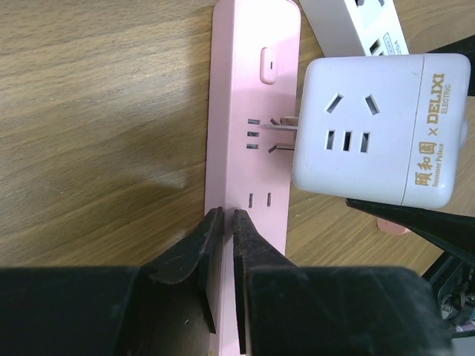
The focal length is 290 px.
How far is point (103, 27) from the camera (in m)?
0.130
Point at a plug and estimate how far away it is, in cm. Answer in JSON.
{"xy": [383, 129], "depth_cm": 10.4}
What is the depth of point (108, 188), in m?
0.140
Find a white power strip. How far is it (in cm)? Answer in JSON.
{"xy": [350, 27], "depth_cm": 18.2}
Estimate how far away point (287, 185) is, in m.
0.166
